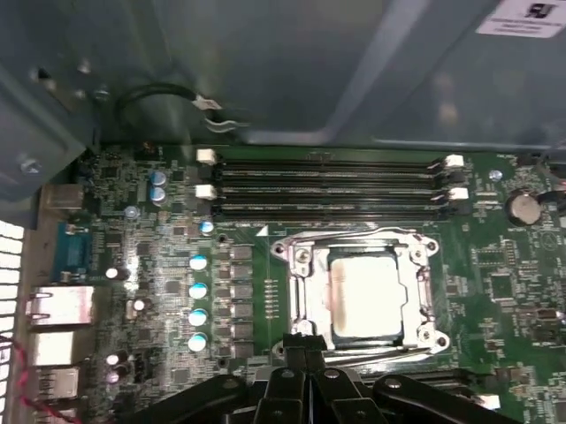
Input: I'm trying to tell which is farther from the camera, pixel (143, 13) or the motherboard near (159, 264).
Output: The motherboard near (159, 264)
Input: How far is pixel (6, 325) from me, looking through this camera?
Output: 5.6 in
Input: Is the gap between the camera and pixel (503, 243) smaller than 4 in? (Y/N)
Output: N
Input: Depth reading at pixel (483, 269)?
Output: 8.7 in
